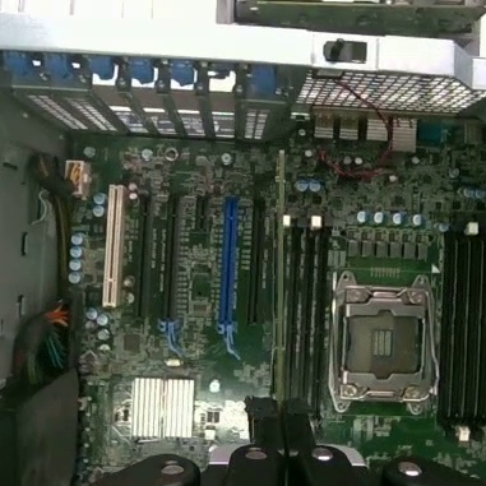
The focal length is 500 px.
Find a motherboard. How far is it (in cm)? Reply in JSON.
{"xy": [319, 267], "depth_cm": 36.8}
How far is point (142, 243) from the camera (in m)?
0.36
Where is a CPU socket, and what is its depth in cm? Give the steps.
Pixel: (380, 333)
Edge pixels: (383, 287), (383, 401)
Span in pixels = 401 - 287 = 114 px
Physical span: about 8.2 cm
Distance = focal length * physical span / span in pixels = 500 * 8.2 / 114 = 36.0 cm
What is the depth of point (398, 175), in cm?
37.4
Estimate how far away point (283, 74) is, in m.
0.26
